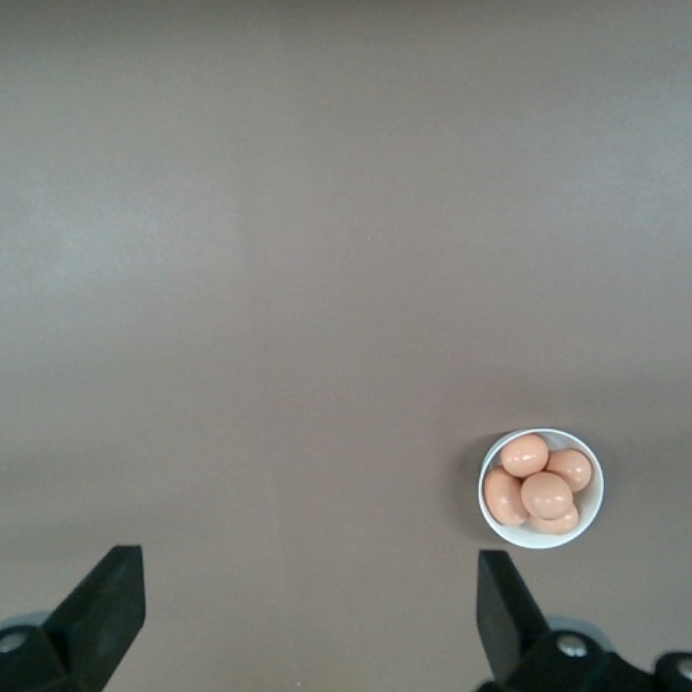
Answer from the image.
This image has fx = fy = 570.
**Ignoring the half of the frame that the egg seen at (501,488) is missing from, which half remains to look at, left or right?**
right

**Would nudging the egg seen at (501,488) a little to the left in the camera's view make the gap between the egg seen at (501,488) and the gripper smaller or larger?**
smaller

